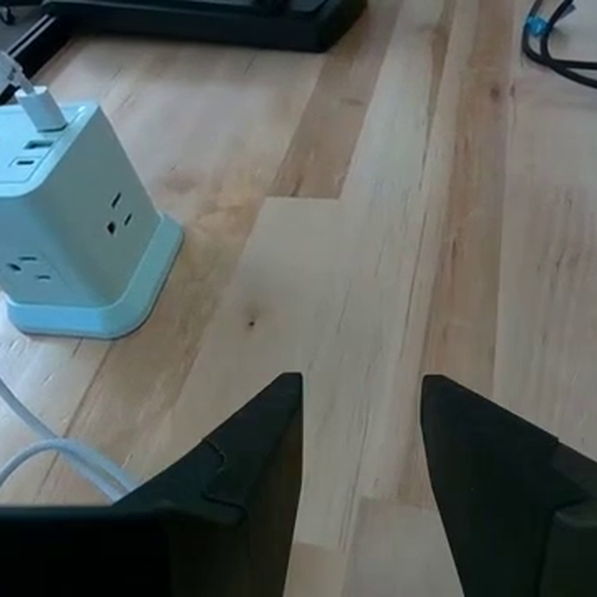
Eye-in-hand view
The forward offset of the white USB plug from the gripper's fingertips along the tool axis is 141 millimetres.
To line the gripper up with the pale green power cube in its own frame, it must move 13 millimetres up.
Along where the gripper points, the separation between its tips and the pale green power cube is 121 millimetres.
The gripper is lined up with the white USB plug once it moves 128 millimetres to the left and 58 millimetres up.
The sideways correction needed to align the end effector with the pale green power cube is 120 millimetres to the left.
